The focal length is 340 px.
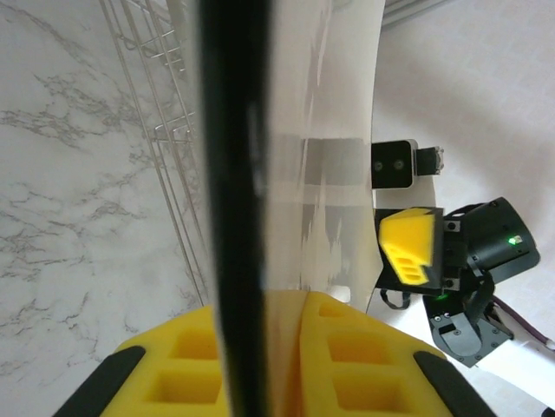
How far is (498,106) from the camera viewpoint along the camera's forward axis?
26.26 inches

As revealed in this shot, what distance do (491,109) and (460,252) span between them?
549 millimetres

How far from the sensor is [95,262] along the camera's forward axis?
0.895 feet

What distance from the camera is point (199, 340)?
0.068 m

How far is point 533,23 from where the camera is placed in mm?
627

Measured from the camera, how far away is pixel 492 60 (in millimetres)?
657

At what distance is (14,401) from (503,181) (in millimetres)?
803

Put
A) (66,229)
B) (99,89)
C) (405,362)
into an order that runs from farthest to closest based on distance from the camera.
(99,89)
(66,229)
(405,362)

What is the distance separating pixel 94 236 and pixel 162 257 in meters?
0.082

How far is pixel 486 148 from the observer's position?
68.5cm

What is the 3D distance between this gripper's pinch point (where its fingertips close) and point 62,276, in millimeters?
216

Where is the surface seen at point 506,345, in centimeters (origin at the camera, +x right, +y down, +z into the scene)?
(23.5, 14.1, 34.2)

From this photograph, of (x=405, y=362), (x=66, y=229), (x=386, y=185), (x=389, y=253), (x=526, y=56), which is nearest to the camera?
(x=405, y=362)

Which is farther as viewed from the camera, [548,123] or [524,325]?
[548,123]

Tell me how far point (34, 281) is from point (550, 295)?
0.817 metres

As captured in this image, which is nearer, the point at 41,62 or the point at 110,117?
the point at 41,62

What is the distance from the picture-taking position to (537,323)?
661 mm

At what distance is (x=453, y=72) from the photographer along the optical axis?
681mm

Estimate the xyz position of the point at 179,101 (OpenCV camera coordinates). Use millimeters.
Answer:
(-132, -144, 463)

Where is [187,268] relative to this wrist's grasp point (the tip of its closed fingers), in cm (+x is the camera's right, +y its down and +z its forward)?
(-10.0, 4.0, 28.5)

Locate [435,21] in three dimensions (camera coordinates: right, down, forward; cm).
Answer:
(32.1, -37.3, 67.7)

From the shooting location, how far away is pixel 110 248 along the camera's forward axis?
290 millimetres

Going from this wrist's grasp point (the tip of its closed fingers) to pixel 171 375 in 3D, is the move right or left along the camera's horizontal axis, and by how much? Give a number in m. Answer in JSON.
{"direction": "left", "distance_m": 0.019}

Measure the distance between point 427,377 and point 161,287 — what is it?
1.034 feet

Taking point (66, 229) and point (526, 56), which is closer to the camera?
point (66, 229)

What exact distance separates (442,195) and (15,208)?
2.393 ft

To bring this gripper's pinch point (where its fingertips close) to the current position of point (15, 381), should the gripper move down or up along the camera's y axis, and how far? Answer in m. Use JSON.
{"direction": "down", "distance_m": 0.074}
